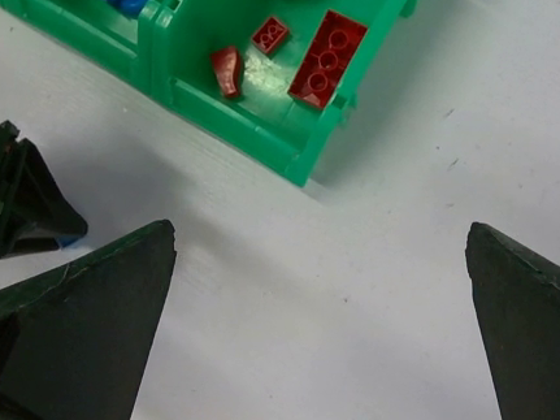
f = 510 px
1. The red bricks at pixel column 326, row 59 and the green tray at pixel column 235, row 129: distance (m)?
About 0.079 meters apart.
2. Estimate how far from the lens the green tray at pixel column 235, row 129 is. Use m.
About 0.333 meters from the camera.
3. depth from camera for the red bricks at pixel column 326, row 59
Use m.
The red bricks at pixel column 326, row 59 sit about 0.341 meters away.
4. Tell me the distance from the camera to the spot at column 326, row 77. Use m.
I'd estimate 0.337 meters.
